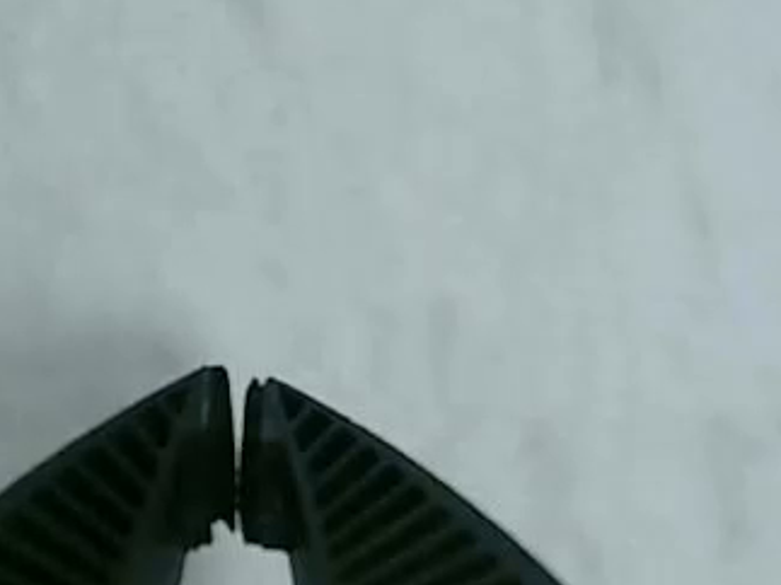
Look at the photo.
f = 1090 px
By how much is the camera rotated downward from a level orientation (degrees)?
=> 77 deg
